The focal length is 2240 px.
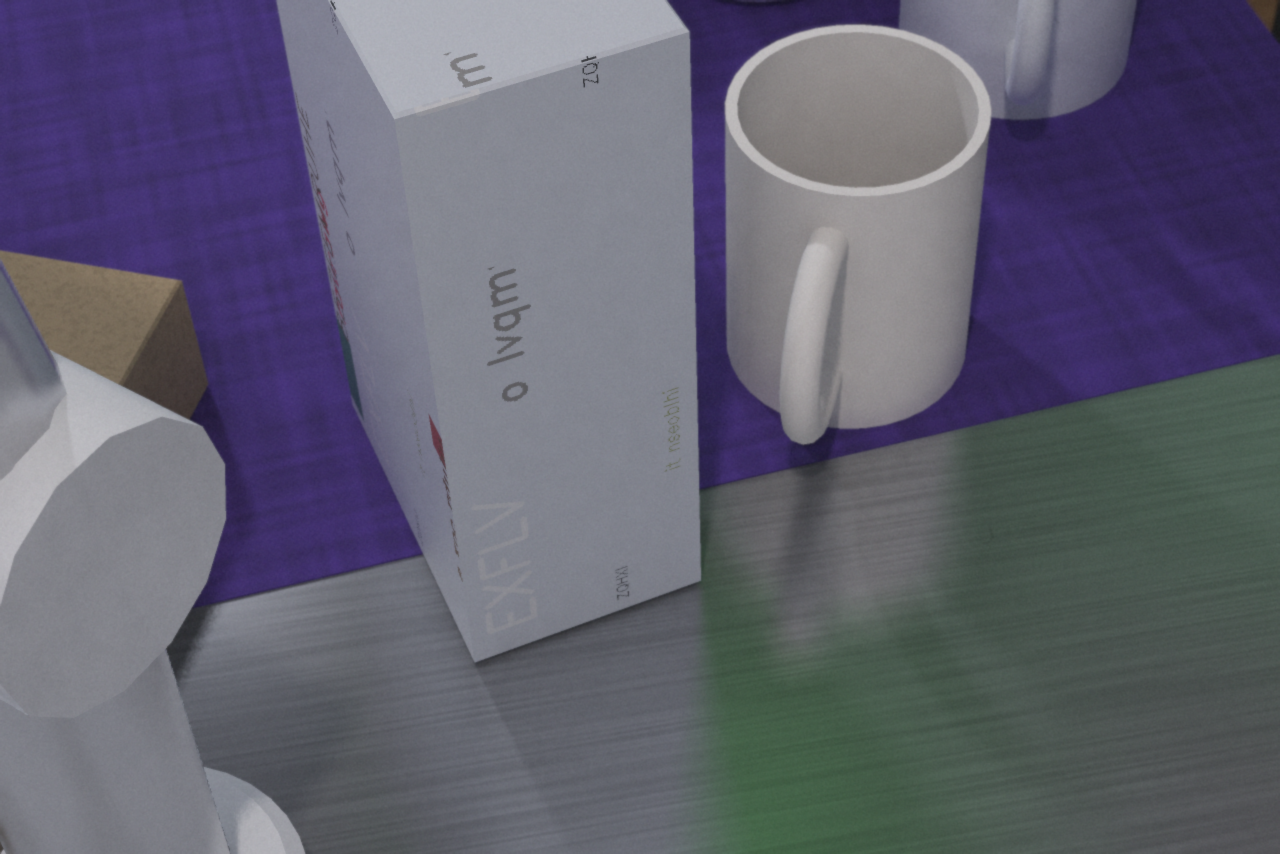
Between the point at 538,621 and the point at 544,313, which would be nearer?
the point at 544,313

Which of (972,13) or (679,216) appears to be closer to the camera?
(679,216)

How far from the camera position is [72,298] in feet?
1.92

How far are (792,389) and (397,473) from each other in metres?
0.11

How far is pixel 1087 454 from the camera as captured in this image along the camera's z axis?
0.59 m

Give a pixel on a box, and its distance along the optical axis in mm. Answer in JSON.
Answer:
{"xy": [515, 289], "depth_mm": 469}

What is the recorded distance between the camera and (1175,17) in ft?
2.35

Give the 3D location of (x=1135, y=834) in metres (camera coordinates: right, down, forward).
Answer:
(0.114, 0.094, 0.515)

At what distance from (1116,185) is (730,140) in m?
0.16

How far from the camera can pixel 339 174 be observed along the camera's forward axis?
50.7 centimetres

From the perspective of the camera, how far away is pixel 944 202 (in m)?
0.55

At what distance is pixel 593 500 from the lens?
0.53 metres

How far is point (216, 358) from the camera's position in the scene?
62.7 cm

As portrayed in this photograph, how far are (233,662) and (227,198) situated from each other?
17.3 cm

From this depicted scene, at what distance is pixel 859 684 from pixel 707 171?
0.19m

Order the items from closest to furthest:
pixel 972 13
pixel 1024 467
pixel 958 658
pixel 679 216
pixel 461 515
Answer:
pixel 679 216, pixel 461 515, pixel 958 658, pixel 1024 467, pixel 972 13

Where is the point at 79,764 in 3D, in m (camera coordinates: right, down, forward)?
(-0.101, 0.061, 0.402)

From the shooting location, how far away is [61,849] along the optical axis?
1.382ft
